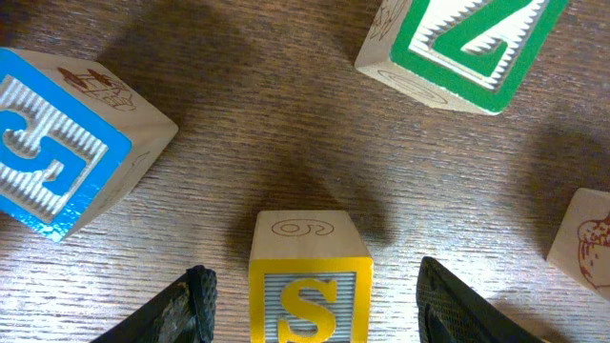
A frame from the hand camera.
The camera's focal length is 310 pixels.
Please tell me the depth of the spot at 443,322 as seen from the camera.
2.6 inches
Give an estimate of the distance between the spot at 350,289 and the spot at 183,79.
2.9 inches
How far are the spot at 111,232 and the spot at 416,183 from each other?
4.0 inches
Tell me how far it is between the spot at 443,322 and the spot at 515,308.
2.9 inches
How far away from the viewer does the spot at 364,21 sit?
3.5 inches
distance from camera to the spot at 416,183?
4.0 inches
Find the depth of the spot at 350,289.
2.9 inches
